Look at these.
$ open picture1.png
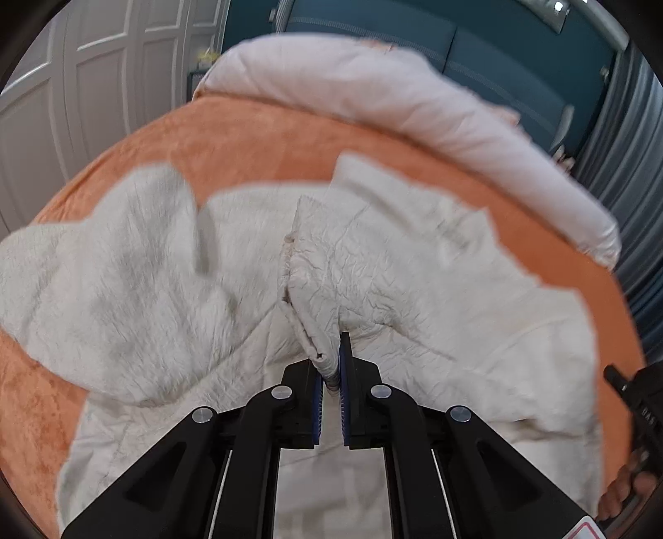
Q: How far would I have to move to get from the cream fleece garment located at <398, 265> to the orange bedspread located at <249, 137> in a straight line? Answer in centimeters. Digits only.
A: 33.4
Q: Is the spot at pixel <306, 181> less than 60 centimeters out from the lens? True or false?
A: True.
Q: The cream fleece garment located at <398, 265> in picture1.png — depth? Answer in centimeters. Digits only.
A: 22.3
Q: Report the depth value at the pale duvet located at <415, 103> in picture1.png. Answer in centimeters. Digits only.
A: 46.9
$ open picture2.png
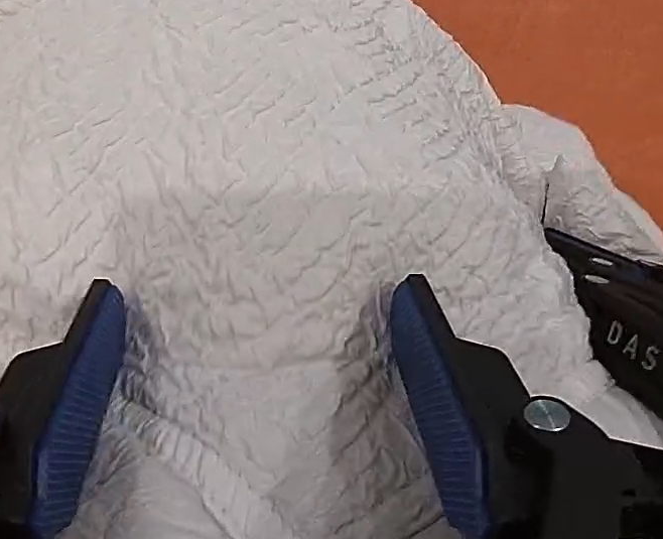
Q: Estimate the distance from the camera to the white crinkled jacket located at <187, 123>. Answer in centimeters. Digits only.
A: 14.2
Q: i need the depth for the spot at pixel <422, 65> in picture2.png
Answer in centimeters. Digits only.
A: 17.3
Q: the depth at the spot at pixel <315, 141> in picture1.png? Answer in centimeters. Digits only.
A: 41.3
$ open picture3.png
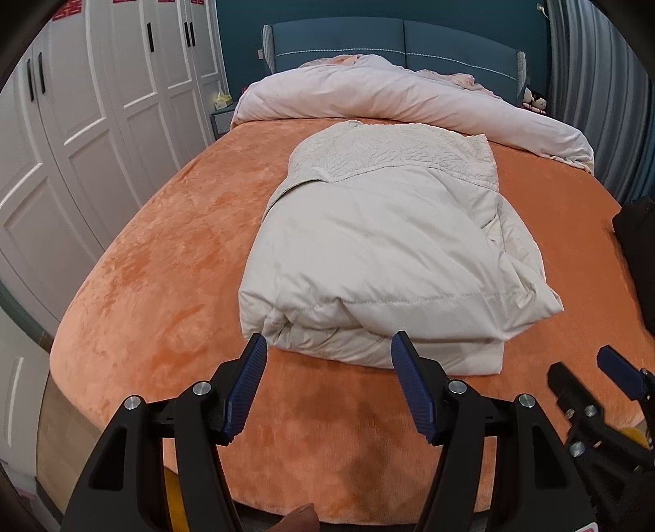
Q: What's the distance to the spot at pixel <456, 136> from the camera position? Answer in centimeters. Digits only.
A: 24.1
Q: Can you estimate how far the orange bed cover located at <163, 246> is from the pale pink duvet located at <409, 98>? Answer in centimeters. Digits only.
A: 85.6
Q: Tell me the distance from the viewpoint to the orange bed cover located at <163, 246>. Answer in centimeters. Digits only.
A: 35.1
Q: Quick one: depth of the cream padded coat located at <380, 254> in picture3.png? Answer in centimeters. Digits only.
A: 15.6
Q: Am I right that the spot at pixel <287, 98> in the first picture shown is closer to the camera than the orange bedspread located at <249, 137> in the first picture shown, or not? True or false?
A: False.
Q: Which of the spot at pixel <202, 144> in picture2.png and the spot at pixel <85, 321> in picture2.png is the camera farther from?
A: spot at pixel <202, 144> in picture2.png
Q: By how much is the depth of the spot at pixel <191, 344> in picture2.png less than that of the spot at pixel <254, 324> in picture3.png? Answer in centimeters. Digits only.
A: 4.5
